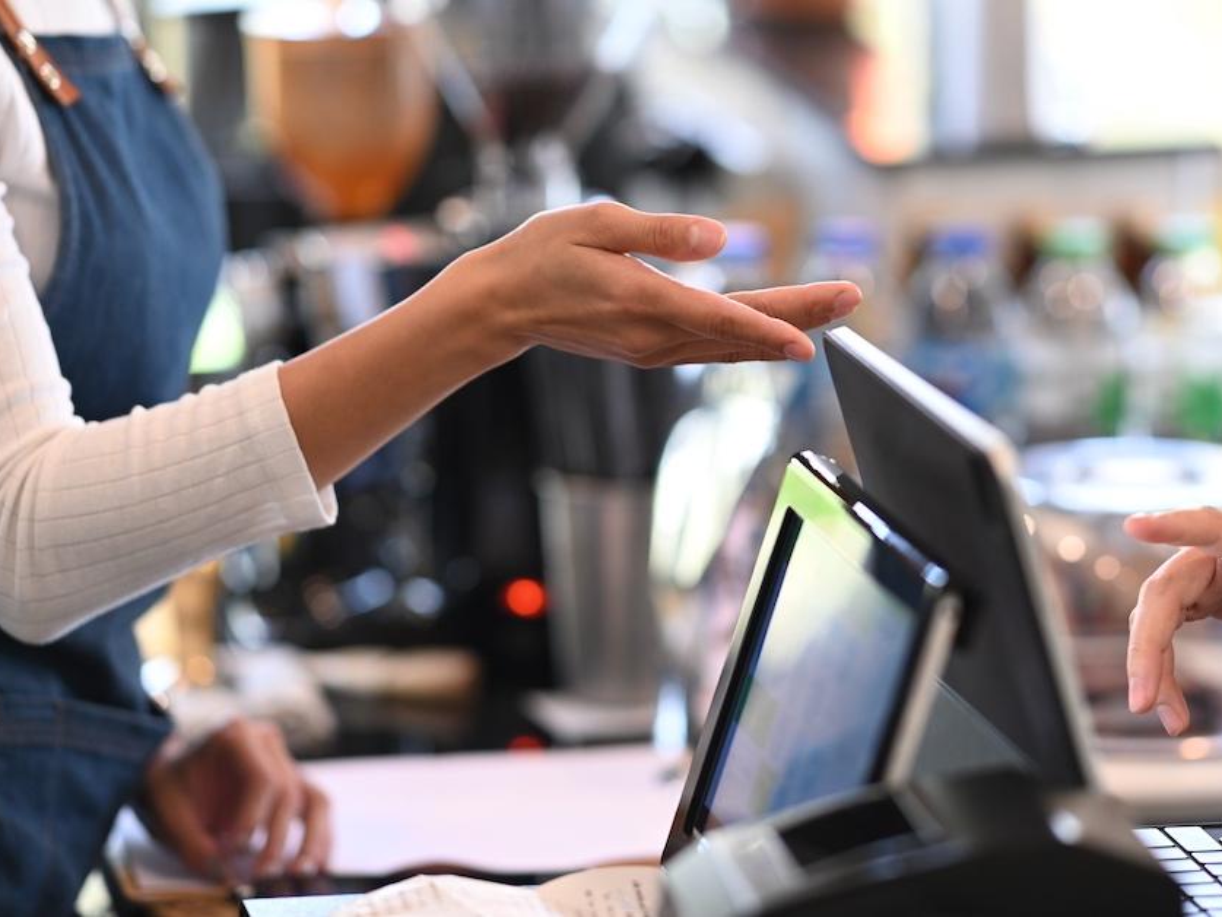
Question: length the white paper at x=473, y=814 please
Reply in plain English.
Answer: Measured end to end, the white paper at x=473, y=814 is approximately 0.30 m.

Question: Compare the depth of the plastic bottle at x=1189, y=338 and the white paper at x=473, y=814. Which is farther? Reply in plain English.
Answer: Of the pair the plastic bottle at x=1189, y=338 and the white paper at x=473, y=814, the one farther out is the plastic bottle.

